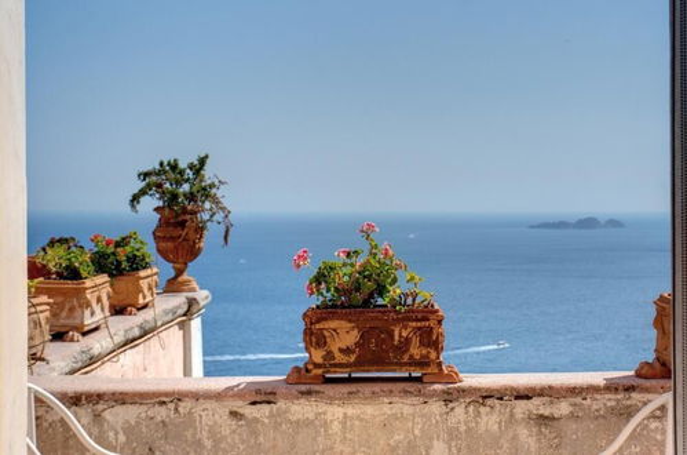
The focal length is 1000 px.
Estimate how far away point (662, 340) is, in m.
3.473
